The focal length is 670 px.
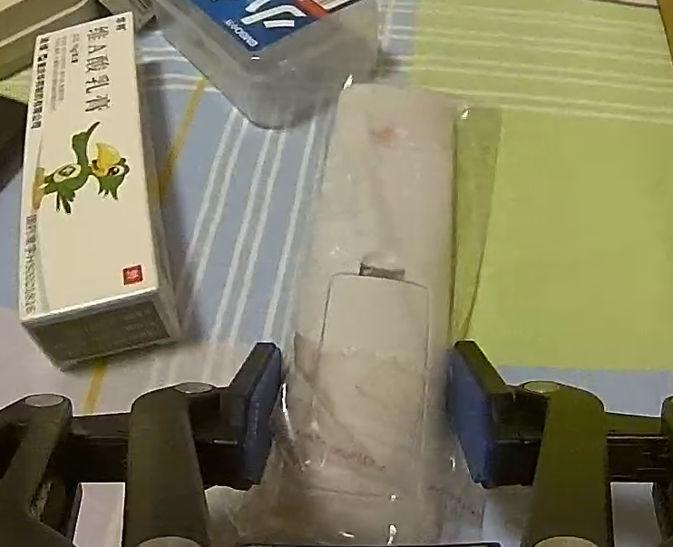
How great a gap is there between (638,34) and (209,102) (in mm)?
172

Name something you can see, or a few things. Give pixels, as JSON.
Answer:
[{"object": "clear bag", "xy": [387, 204]}]

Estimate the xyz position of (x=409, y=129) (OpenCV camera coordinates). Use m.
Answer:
(0.019, -0.038, 0.177)

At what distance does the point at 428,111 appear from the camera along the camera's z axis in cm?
18.7

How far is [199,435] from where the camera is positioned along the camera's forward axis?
0.097m

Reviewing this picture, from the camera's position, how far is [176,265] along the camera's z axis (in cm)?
19.7

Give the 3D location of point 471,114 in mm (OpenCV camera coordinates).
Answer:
(46, -53, 223)

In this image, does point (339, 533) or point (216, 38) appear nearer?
point (339, 533)

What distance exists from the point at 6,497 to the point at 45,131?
0.505 feet

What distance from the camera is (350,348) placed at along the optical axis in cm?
13.9

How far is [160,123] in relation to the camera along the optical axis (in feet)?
0.753

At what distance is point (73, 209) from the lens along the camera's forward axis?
0.176m

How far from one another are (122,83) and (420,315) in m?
0.125

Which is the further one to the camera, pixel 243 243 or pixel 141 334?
pixel 243 243

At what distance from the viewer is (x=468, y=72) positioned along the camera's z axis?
234mm

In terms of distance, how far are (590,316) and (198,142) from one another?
5.38 inches

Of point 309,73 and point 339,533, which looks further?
point 309,73

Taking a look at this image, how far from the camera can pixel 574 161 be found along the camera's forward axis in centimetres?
20.9
